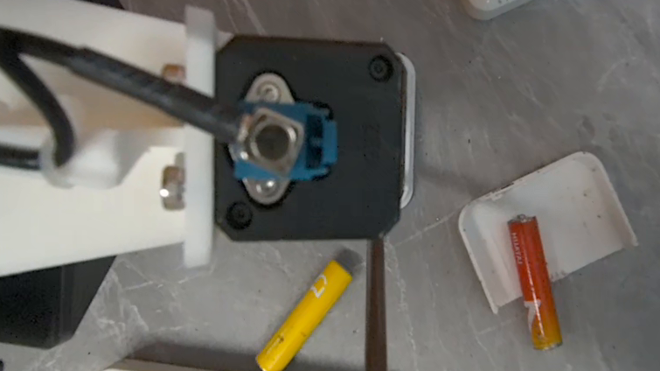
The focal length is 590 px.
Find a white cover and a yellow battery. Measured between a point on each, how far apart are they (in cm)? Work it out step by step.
White cover: at (572, 210), depth ~ 21.4 cm
Yellow battery: at (308, 315), depth ~ 20.6 cm
Offset in the image plane ~ 10.1 cm
Depth offset = 21.4 - 20.6 = 0.8 cm
Distance = sqrt(offset in the image plane**2 + depth offset**2) = sqrt(10.1**2 + 0.8**2) = 10.1 cm
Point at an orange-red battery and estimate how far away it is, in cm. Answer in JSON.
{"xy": [535, 284], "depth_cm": 20.3}
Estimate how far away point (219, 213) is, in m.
0.094
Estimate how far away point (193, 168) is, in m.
0.092
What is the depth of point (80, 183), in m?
0.089
